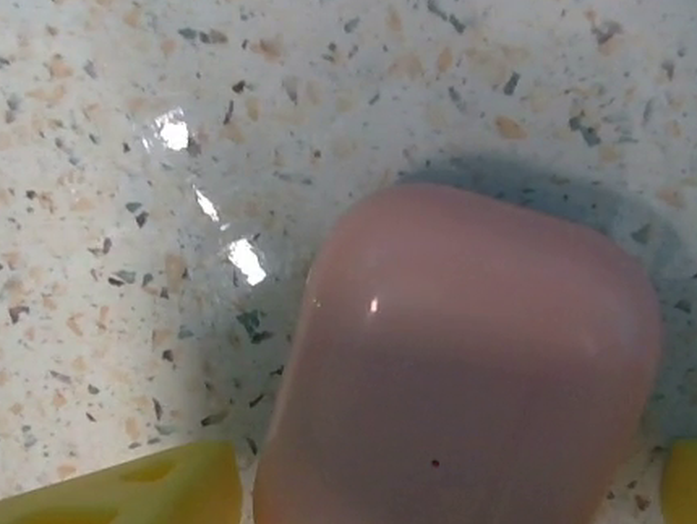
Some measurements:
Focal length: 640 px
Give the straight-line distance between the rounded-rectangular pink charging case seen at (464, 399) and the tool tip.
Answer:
About 2.4 centimetres.
